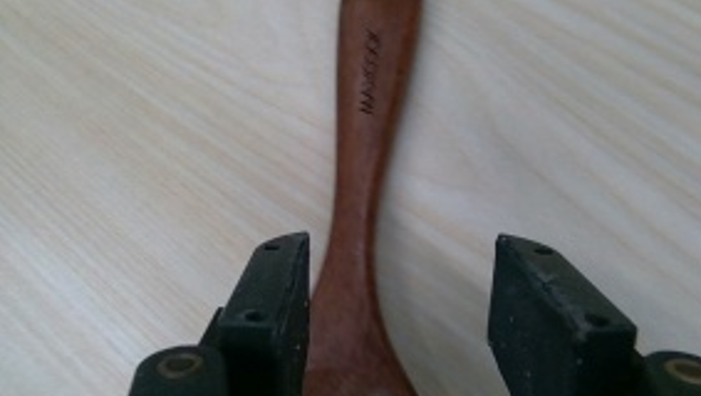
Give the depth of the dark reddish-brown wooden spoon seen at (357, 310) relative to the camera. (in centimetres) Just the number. 13.9
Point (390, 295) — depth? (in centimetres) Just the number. 14.6
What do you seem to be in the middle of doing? I seem to be lining up my open gripper to pick up a wooden utensil.
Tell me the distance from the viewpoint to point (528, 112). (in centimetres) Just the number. 15.6
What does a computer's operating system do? It manages the computer's hardware and lets other programs run on it.
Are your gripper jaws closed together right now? No, there is a wide gap between my two jaws.
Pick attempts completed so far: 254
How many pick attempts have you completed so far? 254 pick attempts
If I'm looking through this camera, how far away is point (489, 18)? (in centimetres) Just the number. 16.5
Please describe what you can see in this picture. A reddish-brown wooden utensil with dark lettering on its handle lies on a pale wood-grain surface, with two black gripper jaws at the bottom of the view.
